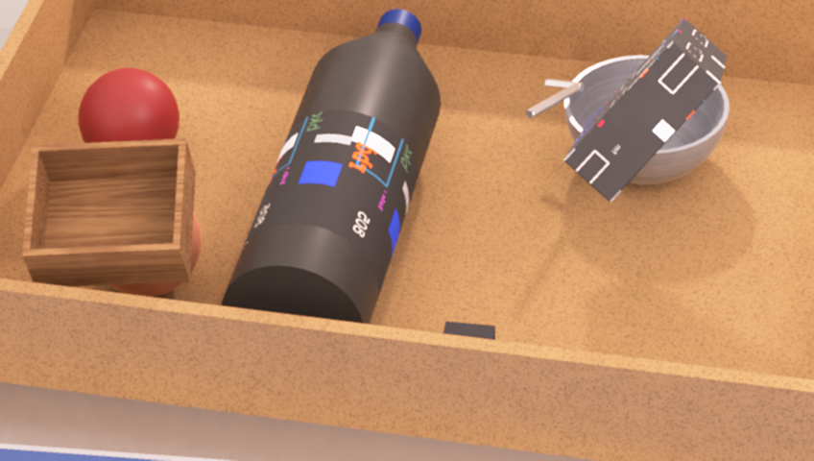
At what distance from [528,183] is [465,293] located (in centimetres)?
11.8

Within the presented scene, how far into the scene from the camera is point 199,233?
1737 millimetres

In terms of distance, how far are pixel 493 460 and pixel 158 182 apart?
27.3cm

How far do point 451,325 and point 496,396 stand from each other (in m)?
0.08

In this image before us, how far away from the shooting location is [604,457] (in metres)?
1.64

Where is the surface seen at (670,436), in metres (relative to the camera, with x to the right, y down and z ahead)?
(0.152, 0.119, 1.615)

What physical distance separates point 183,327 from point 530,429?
0.695 feet

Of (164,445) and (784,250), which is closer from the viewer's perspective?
(164,445)

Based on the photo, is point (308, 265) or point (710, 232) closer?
point (308, 265)

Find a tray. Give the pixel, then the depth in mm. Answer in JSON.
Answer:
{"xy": [109, 213], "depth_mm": 1712}

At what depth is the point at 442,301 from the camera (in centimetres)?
174.9

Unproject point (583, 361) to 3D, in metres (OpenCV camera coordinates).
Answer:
(0.101, 0.075, 1.595)

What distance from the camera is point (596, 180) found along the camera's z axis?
1.62m

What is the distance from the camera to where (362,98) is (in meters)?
1.77

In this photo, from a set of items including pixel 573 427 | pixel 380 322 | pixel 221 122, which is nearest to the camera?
pixel 573 427

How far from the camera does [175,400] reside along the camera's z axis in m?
1.68

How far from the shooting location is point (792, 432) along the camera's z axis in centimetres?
159.4

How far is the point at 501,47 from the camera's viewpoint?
6.402 feet

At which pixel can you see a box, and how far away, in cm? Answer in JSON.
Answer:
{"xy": [647, 109], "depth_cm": 160.6}
